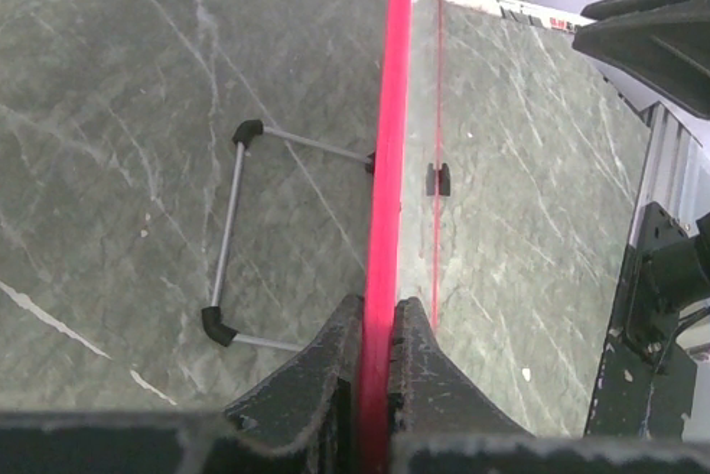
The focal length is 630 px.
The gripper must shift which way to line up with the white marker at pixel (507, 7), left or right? That's right.
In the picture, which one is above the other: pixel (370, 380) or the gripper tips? In the picture, the gripper tips are above pixel (370, 380).
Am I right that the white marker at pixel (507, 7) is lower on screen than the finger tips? No.
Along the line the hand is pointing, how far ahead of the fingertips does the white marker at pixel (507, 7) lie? Approximately 20.9 cm.
